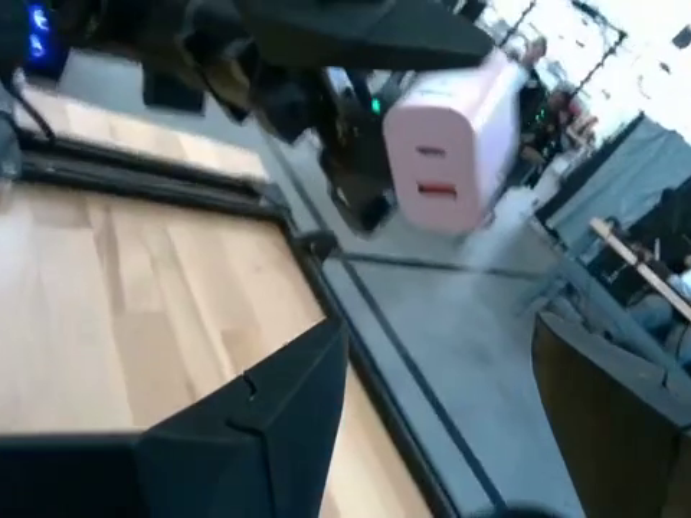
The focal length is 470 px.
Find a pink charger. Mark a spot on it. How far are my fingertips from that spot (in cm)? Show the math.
Where the fingertips would meet: at (446, 335), depth ≈ 10.9 cm
Pink charger: at (452, 123), depth ≈ 12.7 cm
Ahead = object depth − fingertip depth = 12.7 − 10.9 = 1.8 cm
Right of the fingertips ≈ 0.3 cm
Down from the fingertips ≈ -5.5 cm
Distance = √(ahead² + right² + down²) = √(1.8² + 0.3² + (-5.5)²) = 5.8 cm
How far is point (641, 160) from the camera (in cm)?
370.1
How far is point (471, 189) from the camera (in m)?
0.14
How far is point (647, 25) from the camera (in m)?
3.64
